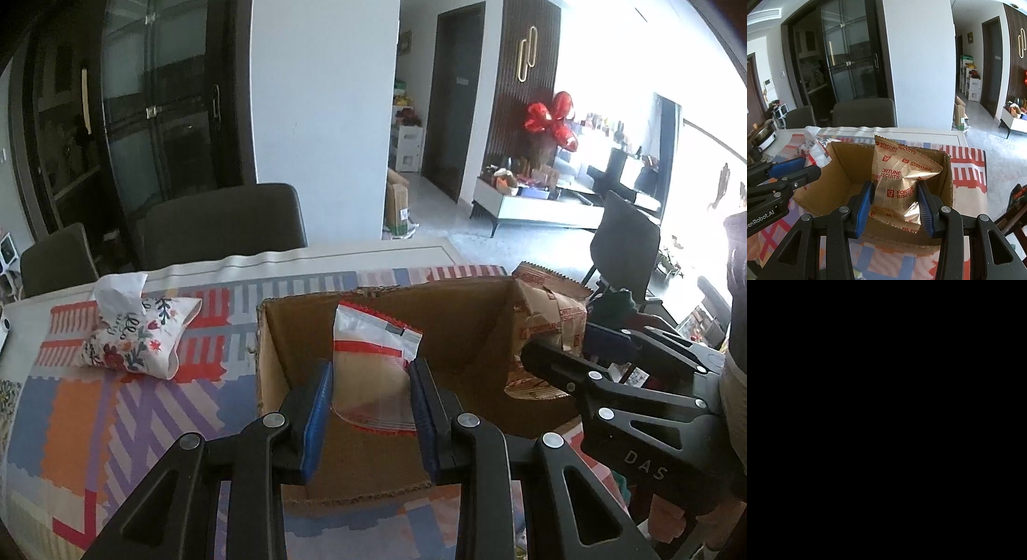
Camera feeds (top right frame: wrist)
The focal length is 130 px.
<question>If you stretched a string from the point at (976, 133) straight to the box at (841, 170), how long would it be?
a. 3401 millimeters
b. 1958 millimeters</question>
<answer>b</answer>
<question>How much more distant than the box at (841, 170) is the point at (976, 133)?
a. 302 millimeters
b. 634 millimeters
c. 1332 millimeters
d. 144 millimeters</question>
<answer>c</answer>
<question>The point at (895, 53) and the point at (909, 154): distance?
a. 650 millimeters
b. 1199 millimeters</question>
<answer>b</answer>
